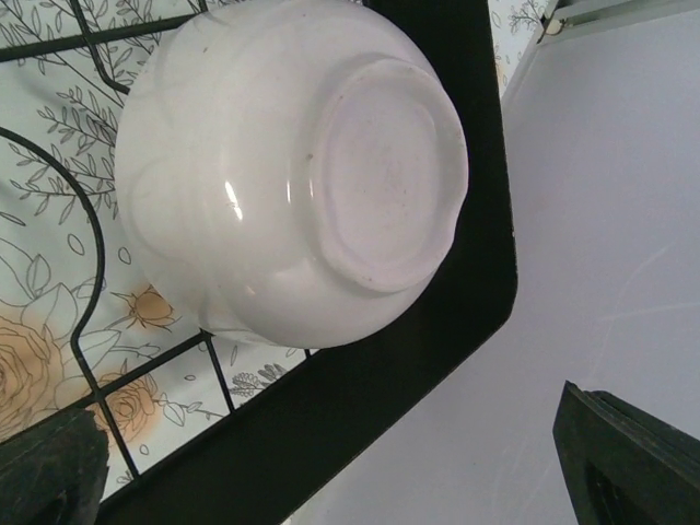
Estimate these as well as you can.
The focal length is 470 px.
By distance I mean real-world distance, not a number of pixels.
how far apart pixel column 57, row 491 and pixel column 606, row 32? about 16 inches
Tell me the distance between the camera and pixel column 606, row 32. about 13 inches
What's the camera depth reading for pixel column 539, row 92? about 14 inches
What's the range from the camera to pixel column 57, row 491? about 3 inches
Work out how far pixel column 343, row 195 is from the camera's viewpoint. about 4 inches
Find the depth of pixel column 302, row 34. about 4 inches
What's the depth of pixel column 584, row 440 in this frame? about 4 inches
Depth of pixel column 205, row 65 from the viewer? about 4 inches
